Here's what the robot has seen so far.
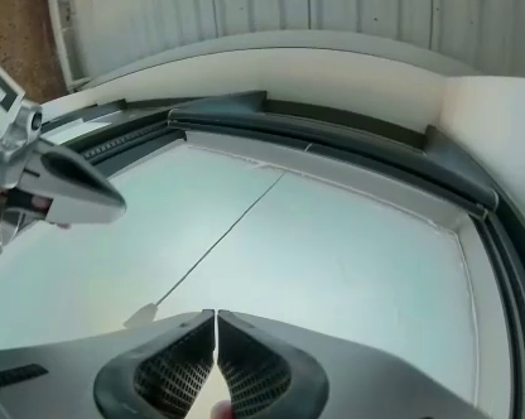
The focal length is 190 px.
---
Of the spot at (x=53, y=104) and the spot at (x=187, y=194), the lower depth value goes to the spot at (x=187, y=194).
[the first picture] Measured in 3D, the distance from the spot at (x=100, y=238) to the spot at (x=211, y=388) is 0.277 m.
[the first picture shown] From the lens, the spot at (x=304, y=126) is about 0.392 m away.
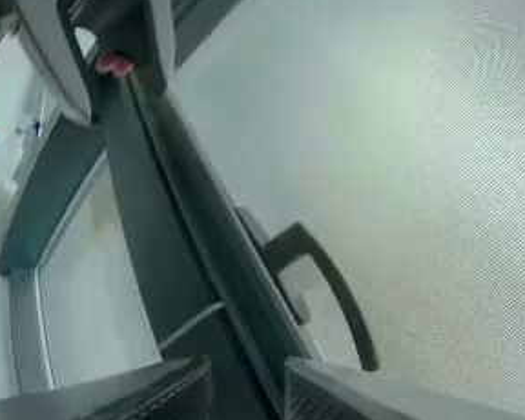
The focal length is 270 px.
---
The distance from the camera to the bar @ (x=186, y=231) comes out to 0.222 m.
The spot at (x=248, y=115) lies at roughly 0.324 m from the camera.
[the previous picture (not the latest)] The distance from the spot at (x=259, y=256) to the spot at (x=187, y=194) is 0.201 m.
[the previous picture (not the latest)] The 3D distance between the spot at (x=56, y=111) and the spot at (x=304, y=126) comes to 2.940 m.
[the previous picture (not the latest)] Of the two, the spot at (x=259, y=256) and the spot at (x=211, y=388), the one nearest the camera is the spot at (x=211, y=388).
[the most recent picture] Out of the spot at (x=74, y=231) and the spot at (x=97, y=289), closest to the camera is the spot at (x=97, y=289).
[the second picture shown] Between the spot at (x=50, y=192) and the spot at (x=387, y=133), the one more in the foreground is the spot at (x=387, y=133).
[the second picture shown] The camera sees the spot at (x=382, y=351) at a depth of 0.200 m.
